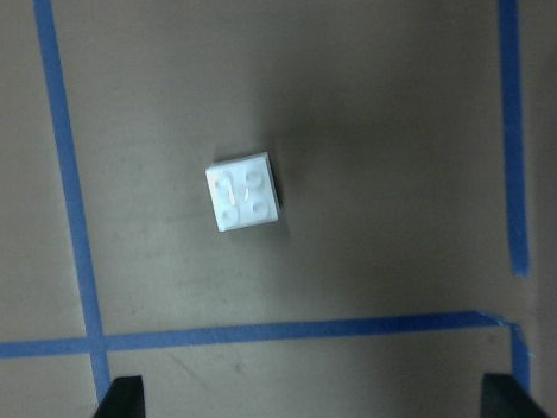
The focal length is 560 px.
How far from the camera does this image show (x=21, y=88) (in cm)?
29.5

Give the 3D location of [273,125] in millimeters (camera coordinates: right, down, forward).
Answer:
(-3, -44, 291)

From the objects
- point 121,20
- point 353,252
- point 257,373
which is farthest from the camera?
point 257,373

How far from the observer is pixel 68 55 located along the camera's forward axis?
0.289m

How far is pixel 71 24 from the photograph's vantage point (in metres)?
0.284

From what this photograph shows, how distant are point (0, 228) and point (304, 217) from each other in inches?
6.82

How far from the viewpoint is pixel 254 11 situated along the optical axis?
0.276 metres

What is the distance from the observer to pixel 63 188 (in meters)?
0.309

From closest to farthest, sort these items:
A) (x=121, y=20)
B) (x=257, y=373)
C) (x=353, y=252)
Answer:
(x=121, y=20), (x=353, y=252), (x=257, y=373)

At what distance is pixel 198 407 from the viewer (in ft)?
1.110

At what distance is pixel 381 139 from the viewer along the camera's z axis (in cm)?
29.0

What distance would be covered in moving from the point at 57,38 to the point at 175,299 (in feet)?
0.512

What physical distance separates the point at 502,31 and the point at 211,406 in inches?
10.38

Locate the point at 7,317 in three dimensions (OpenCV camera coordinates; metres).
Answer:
(-0.160, 0.064, 0.332)

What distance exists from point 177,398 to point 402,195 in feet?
0.588

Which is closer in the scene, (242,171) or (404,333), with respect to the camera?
(242,171)

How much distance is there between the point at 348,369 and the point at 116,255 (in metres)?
0.148

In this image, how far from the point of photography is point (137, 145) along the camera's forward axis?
0.299 meters

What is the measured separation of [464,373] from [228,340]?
0.136 m

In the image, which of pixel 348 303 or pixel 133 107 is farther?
pixel 348 303

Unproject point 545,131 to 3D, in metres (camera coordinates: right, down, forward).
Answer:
(0.137, -0.040, 0.282)

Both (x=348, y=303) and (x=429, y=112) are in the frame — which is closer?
(x=429, y=112)

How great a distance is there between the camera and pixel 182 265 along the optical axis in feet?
1.037
